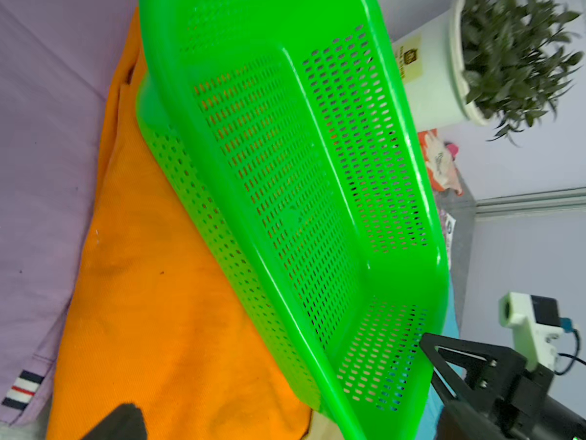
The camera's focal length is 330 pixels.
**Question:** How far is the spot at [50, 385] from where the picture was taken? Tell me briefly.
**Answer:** Approximately 205 mm.

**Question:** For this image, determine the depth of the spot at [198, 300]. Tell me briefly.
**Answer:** 269 mm.

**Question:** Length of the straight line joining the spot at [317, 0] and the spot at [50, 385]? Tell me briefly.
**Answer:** Roughly 341 mm in a straight line.

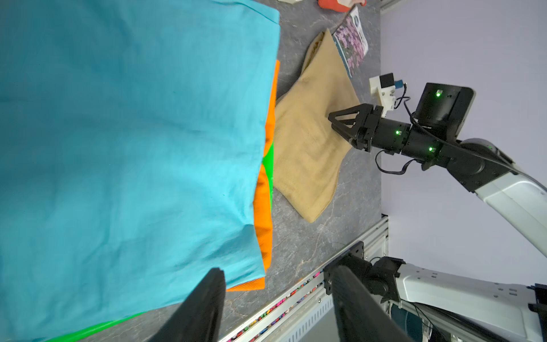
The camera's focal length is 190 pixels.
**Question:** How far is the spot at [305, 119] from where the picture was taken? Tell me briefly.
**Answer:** Approximately 392 mm.

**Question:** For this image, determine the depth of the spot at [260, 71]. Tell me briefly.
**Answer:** 172 mm.

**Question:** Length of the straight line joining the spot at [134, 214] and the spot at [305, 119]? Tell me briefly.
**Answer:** Roughly 328 mm in a straight line.

